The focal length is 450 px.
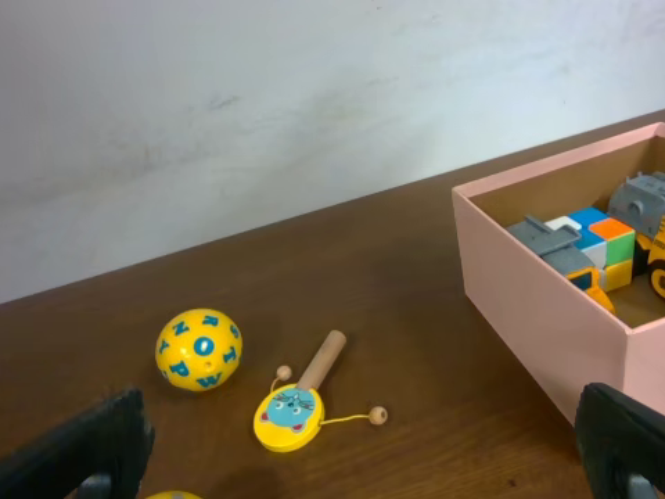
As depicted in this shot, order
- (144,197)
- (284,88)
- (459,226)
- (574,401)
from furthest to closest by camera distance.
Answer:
(144,197) → (284,88) → (459,226) → (574,401)

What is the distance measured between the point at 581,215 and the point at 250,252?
37.6cm

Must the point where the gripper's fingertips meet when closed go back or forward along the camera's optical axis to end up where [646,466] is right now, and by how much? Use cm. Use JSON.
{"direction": "back", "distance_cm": 2.6}

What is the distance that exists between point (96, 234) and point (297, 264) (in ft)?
0.943

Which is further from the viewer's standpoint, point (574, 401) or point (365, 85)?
point (365, 85)

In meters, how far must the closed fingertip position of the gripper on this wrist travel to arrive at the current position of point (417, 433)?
0.214

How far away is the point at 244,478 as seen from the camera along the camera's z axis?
0.293m

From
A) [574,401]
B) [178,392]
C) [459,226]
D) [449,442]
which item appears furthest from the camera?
[178,392]

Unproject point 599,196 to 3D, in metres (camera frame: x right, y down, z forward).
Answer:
(0.226, -0.045, 0.364)

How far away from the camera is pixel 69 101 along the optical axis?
54.0cm

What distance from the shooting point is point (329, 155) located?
60.3 centimetres

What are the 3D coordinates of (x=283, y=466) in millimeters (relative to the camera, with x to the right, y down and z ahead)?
(-31, 140, 293)

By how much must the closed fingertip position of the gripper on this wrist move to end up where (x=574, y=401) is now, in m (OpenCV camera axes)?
(0.134, 0.054, 0.154)

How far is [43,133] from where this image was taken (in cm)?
55.1

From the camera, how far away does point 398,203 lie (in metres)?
0.585

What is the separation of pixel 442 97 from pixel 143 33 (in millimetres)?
367

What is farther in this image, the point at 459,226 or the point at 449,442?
the point at 459,226

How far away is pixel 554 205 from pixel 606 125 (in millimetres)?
380

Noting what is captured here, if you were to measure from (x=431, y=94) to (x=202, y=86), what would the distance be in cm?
28.7

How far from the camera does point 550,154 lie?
0.600 m

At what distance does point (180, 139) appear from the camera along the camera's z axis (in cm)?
57.1

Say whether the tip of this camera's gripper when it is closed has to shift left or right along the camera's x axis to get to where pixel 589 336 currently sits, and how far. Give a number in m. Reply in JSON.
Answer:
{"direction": "right", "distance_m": 0.121}

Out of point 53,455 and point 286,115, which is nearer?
point 53,455

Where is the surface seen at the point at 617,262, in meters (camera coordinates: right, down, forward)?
(0.216, 0.010, 0.325)

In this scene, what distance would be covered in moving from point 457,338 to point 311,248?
0.239 m

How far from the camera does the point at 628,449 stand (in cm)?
7.3

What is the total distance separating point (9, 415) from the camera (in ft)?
1.375
